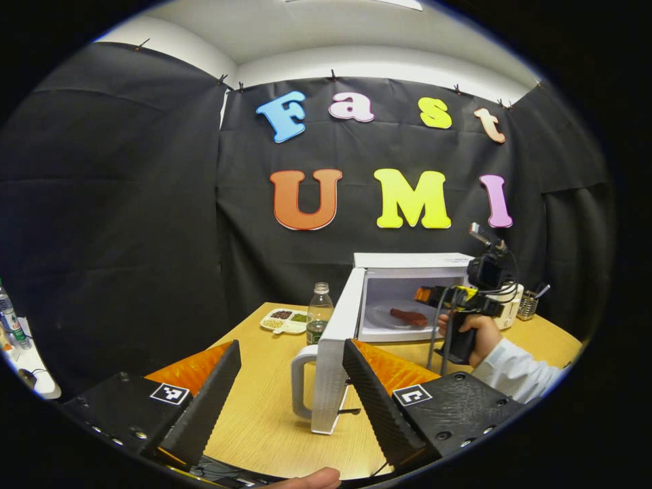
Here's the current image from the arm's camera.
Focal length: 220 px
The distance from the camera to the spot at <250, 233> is 88.3 cm.
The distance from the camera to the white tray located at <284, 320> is 63.3 cm.
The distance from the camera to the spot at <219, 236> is 86.1 cm.
